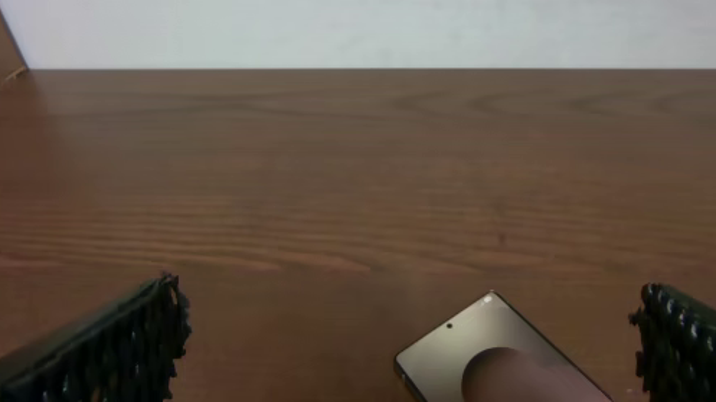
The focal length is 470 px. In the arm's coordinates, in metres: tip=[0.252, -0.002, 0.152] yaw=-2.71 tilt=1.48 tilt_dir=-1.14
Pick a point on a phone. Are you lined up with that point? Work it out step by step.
Phone: pixel (484, 359)
Where the gripper would land if lowered vertically: below the image
Gap right in the image ≈ 0.035 m
Gap up in the image ≈ 0.092 m
Image right, in the arm's axes = (cos(yaw), sin(yaw)) = (cos(-2.71), sin(-2.71)) = (-0.908, -0.418)
Image up, in the arm's axes = (-sin(yaw), cos(yaw)) = (0.418, -0.908)
Move = gap right × image right + gap up × image up = 0.035 × (-0.908, -0.418) + 0.092 × (0.418, -0.908) = (0.007, -0.098) m
New position = tip + move = (0.252, -0.002) + (0.007, -0.098) = (0.259, -0.100) m
Length of the move = √(0.007² + (-0.098)²) = 0.098 m
Lined up (within 0.02 m)? 0.098 ≥ 0.02, so no
